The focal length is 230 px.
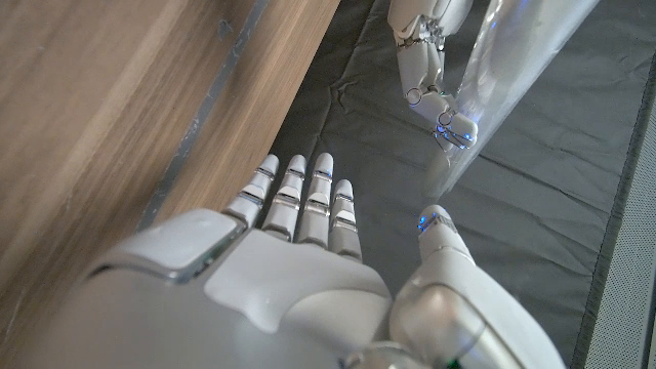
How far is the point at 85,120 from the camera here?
5.06 inches

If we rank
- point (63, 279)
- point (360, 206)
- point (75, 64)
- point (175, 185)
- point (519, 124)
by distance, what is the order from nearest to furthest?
1. point (75, 64)
2. point (63, 279)
3. point (175, 185)
4. point (360, 206)
5. point (519, 124)

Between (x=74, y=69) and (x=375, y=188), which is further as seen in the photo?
(x=375, y=188)

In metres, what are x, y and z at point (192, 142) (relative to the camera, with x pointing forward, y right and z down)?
(0.225, -0.138, -0.045)

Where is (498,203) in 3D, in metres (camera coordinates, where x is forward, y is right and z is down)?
(0.549, 0.402, 0.024)

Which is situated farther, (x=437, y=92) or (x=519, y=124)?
(x=519, y=124)

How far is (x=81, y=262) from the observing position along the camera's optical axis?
16.1 centimetres

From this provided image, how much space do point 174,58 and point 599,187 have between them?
899mm

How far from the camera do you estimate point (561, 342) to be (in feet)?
1.782

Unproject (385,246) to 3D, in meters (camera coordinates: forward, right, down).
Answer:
(0.511, 0.121, 0.112)

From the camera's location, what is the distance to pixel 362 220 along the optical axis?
0.512m

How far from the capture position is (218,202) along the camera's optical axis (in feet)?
1.130

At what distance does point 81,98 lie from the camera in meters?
0.122

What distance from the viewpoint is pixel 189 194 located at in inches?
10.11

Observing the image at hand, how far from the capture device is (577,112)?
594 millimetres

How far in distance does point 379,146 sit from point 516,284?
17.39 inches

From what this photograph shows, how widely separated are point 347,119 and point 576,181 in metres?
0.596

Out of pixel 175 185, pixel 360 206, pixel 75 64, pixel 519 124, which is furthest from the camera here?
pixel 519 124

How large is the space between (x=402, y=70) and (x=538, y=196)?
1.937 feet

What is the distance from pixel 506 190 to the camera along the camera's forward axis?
55.4 cm

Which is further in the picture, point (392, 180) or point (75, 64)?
point (392, 180)

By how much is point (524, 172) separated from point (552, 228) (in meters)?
0.142

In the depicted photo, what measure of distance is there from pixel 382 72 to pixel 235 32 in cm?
43.1
